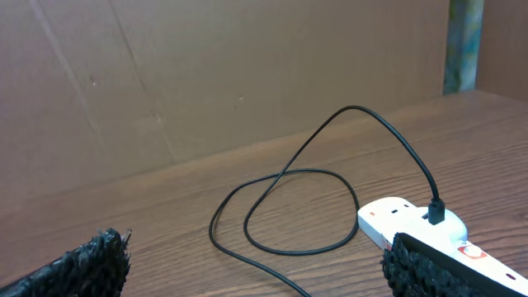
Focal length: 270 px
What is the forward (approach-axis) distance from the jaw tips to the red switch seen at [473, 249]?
Roughly 114 mm
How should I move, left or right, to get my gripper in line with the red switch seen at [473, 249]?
Right
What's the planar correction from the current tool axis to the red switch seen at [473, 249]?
195 mm right; 117 mm down
